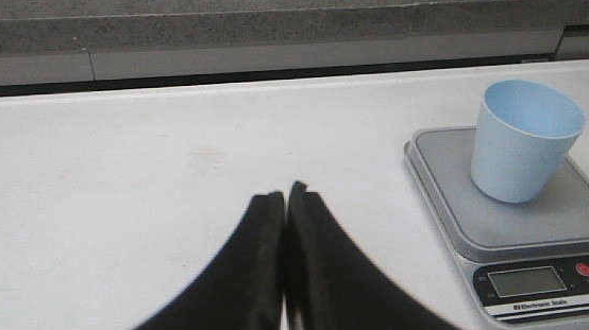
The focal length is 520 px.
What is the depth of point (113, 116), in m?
0.570
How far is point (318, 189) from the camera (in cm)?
49.2
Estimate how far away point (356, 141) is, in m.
0.552
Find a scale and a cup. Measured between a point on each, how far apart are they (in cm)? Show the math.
Scale: pixel (540, 262), depth: about 40.8 cm
Cup: pixel (531, 122), depth: about 43.7 cm
Offset across the image: about 10.8 cm
Depth offset = 43.7 - 40.8 = 2.9 cm
Distance = sqrt(offset across the image^2 + depth offset^2) = sqrt(10.8^2 + 2.9^2) = 11.2 cm
